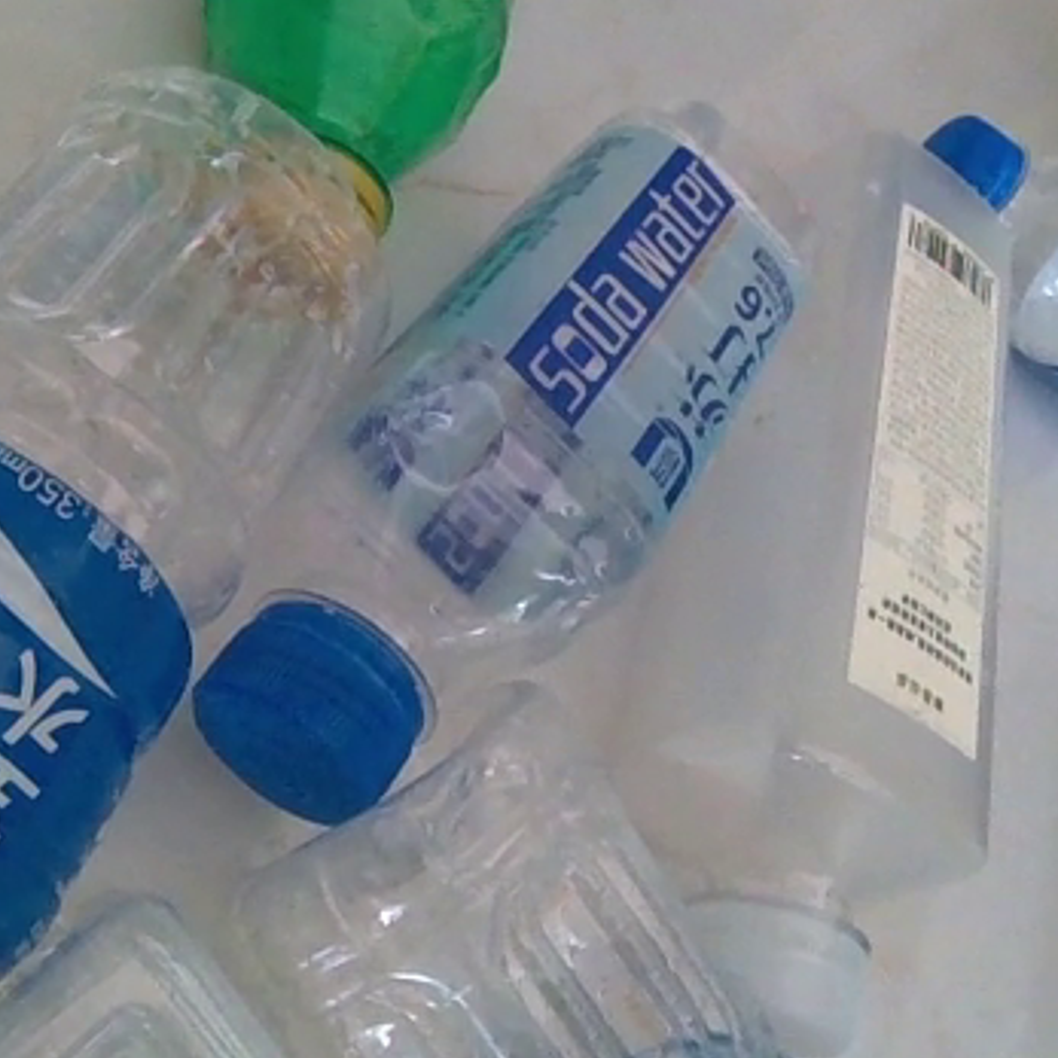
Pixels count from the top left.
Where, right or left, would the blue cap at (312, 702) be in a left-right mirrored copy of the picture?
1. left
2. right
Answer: 2.
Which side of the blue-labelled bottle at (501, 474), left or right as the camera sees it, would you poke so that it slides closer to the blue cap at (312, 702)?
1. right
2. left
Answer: 1.
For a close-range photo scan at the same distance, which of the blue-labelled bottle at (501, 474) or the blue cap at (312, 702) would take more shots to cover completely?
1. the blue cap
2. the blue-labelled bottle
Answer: 2.
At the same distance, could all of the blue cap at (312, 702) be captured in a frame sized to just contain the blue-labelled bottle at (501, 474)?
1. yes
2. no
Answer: 1.
